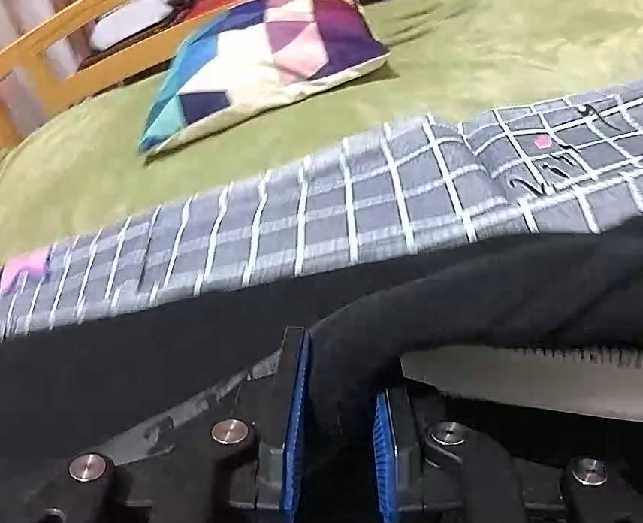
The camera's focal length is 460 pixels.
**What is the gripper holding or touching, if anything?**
Black fabric

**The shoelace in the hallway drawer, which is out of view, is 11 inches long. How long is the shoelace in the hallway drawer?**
The shoelace is 11 inches long.

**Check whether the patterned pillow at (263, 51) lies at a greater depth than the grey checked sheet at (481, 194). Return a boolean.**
True

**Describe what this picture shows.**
A black gripper with blue pads is at a piece of black fabric, with a grey checked cloth, a green bed cover and a colourful geometric pillow beyond it.

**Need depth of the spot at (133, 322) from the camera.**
35.1 cm

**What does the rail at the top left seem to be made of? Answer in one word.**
Wood

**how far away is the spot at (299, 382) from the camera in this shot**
9.5 cm

